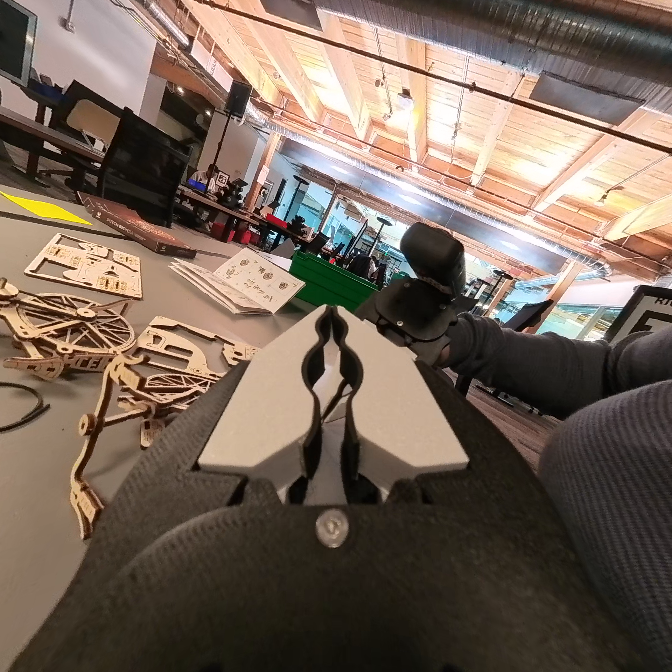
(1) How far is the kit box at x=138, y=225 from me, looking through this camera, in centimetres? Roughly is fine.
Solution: 54 cm
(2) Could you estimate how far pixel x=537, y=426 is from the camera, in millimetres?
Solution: 3491 mm
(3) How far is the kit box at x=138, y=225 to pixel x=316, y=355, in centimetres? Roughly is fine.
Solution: 62 cm
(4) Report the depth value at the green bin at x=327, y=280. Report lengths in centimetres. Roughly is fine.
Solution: 68 cm
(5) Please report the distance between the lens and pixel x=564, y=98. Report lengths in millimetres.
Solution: 2129 mm
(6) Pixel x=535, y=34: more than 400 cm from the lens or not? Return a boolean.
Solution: false
